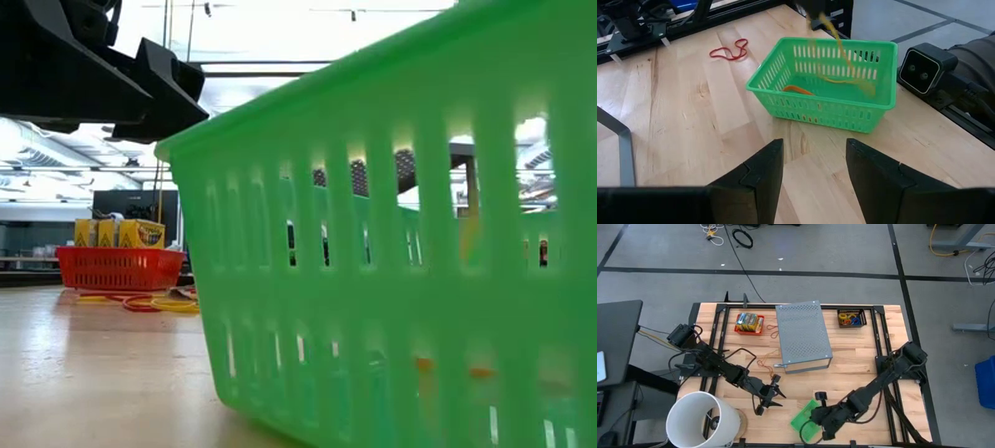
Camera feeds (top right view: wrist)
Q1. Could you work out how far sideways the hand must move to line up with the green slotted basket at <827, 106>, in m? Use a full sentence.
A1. Measured left/right from the fingertips, the green slotted basket at <827, 106> sits 0.019 metres right.

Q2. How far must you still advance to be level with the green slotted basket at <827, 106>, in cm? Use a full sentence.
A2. The gripper's remaining advance to be level with the green slotted basket at <827, 106> is 9.5 centimetres.

